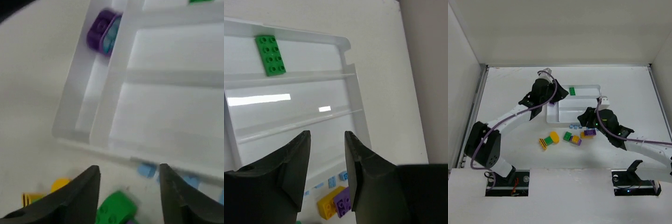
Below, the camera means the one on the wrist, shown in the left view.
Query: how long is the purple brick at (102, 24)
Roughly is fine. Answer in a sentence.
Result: The maximum extent of the purple brick at (102, 24) is roughly 2 in.
